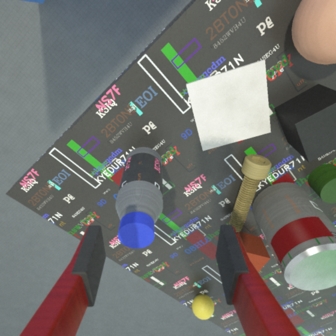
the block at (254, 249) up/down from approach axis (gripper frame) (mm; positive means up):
-164
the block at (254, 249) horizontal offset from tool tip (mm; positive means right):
131
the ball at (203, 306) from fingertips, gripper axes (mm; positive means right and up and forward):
(68, -308, 139)
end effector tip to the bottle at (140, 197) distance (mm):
73
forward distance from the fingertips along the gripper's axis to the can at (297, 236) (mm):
75
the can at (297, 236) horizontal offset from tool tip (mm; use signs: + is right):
140
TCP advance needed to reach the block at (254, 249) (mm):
135
